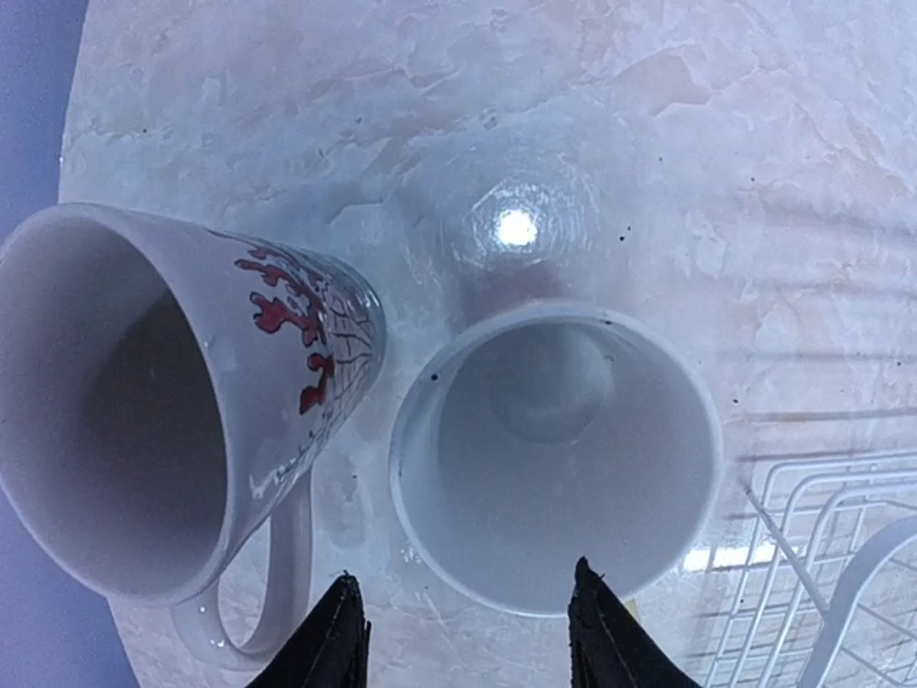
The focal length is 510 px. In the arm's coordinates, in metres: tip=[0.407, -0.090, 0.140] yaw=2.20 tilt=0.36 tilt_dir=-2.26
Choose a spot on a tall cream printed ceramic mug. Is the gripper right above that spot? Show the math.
Tall cream printed ceramic mug: at (182, 361)
Spot straight below the gripper: (486, 462)
Gap right in the picture ~ -0.111 m
Gap up in the picture ~ 0.038 m
Picture right, in the arm's axes = (cos(yaw), sin(yaw)) = (cos(2.20), sin(2.20)) = (-0.589, 0.808)
Picture up, in the arm's axes = (-sin(yaw), cos(yaw)) = (-0.808, -0.589)
Move = gap right * picture right + gap up * picture up = -0.111 * (-0.589, 0.808) + 0.038 * (-0.808, -0.589) = (0.035, -0.112) m
New position = tip + move = (0.407, -0.090) + (0.035, -0.112) = (0.442, -0.202) m
Length of the move = sqrt(0.035**2 + (-0.112)**2) = 0.117 m
Lined up (within 0.02 m)? 0.117 >= 0.02, so no
